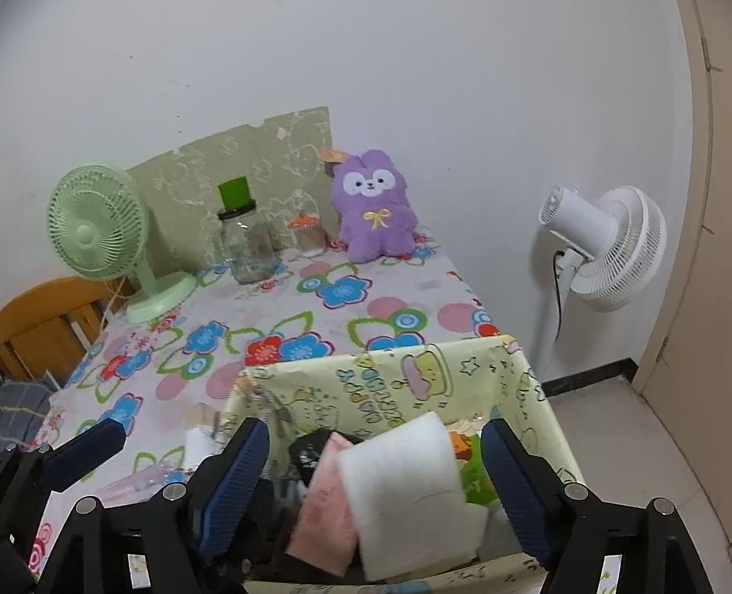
Depth of the spot at pixel (511, 378) from the viewer? Answer in meters.

0.201 meters

Find the white foam block. Give the pixel, then the depth in meters. It may not be in the frame, in which case answer can't see it.

(408, 496), 0.146 meters

How far off is the small orange-lidded container from whoever took this picture? Answer in meters. It may not be in the frame, in which case answer can't see it.

0.612 meters

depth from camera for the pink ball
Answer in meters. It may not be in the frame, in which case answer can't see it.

can't see it

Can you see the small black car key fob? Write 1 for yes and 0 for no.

0

Does the spot at pixel (567, 394) or the spot at pixel (615, 263) sit farther from the camera?

the spot at pixel (567, 394)

